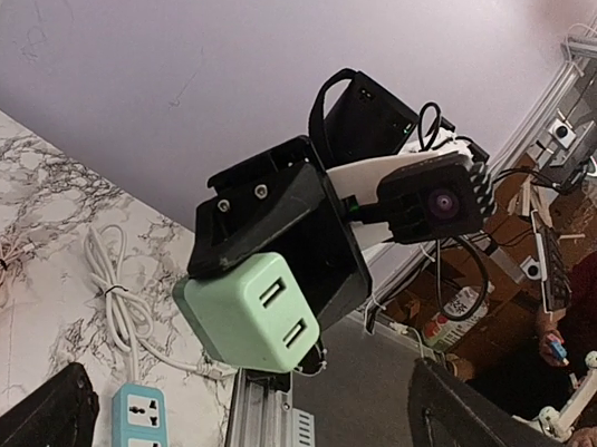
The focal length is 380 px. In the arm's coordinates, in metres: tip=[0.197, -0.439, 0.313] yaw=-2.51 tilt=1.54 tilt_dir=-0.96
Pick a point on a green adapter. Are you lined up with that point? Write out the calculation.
Green adapter: at (251, 317)
Going straight down, the gripper lands: below the picture
Gap right in the picture ~ -0.001 m
Gap up in the picture ~ 0.026 m
Picture right, in the arm's axes = (cos(yaw), sin(yaw)) = (cos(-2.51), sin(-2.51)) = (-0.807, -0.590)
Picture up, in the arm's axes = (-sin(yaw), cos(yaw)) = (0.590, -0.807)
Move = gap right * picture right + gap up * picture up = -0.001 * (-0.807, -0.590) + 0.026 * (0.590, -0.807) = (0.016, -0.020) m
New position = tip + move = (0.197, -0.439) + (0.016, -0.020) = (0.213, -0.459) m
Length of the move = sqrt(0.016**2 + (-0.020)**2) = 0.026 m
Lined up (within 0.02 m)? 0.026 >= 0.02, so no
